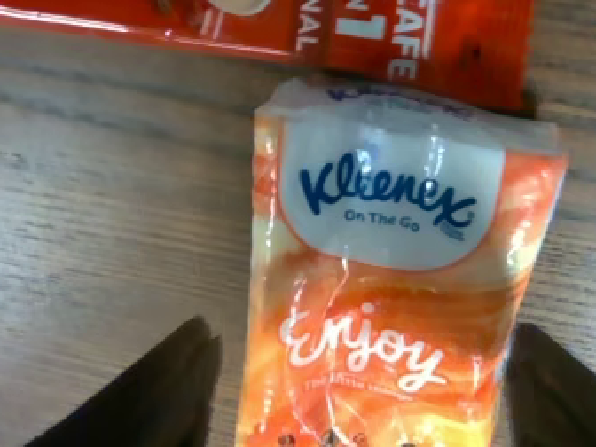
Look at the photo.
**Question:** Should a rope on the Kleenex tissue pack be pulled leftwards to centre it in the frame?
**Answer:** Yes.

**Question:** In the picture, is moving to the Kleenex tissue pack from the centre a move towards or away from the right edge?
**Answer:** Towards.

